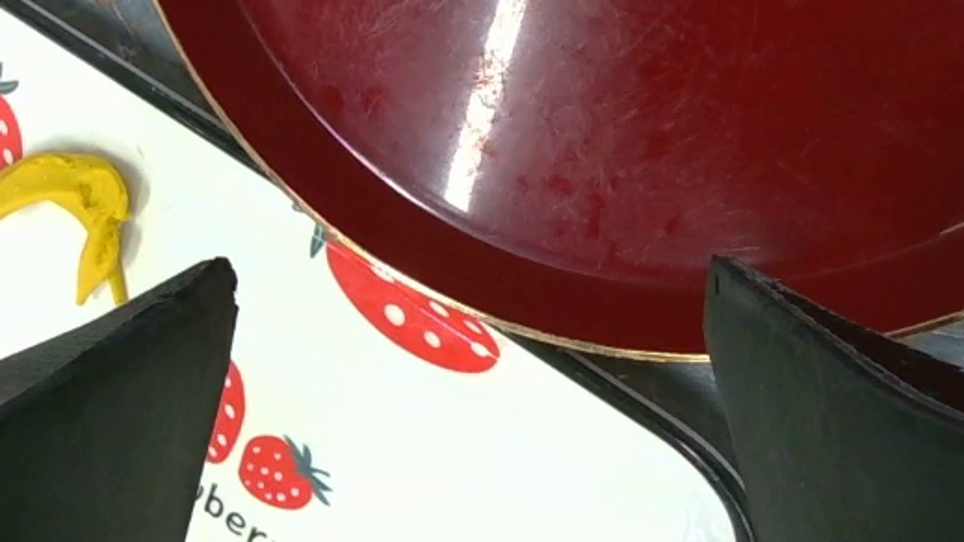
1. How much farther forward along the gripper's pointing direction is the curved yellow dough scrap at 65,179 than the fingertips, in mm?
105
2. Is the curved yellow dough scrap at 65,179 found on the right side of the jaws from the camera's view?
No.
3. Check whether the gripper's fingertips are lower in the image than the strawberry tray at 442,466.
No.
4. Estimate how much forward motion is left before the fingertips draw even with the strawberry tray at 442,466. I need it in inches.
0.6
